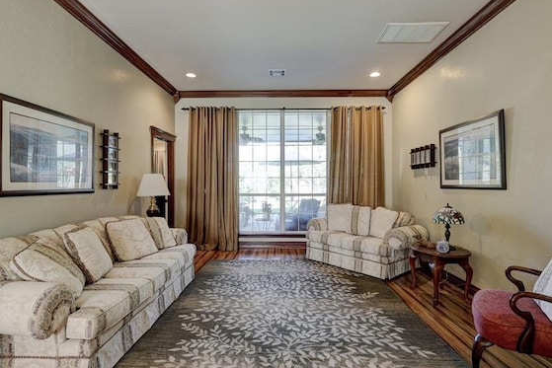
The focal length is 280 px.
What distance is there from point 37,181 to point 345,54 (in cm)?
369

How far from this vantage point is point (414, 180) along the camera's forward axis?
4555mm

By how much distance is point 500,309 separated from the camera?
5.80 ft

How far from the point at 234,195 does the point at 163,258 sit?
97.6 inches

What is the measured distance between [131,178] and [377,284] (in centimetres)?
360

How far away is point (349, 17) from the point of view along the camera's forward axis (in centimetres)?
295

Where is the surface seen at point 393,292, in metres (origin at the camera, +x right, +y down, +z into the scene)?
(1.39, 1.28, 3.36)

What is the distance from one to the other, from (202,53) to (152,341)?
3.36m

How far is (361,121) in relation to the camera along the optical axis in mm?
5302

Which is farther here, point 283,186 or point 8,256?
point 283,186

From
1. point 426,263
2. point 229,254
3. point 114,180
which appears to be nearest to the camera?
point 114,180

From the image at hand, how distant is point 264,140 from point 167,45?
8.10 ft

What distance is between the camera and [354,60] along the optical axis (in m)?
4.03

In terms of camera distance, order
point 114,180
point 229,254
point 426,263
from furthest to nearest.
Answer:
point 229,254 > point 426,263 > point 114,180

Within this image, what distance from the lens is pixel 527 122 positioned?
2449 millimetres

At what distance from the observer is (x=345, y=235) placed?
4.39 metres

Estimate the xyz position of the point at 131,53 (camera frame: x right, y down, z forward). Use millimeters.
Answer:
(-1894, -1713, 3756)

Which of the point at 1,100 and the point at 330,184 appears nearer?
the point at 1,100

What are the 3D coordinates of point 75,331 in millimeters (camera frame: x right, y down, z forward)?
(-1196, 878, 1700)

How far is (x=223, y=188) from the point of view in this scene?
534 centimetres

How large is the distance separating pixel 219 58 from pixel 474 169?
135 inches

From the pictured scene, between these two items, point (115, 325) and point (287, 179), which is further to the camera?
point (287, 179)

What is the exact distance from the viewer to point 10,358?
171 cm
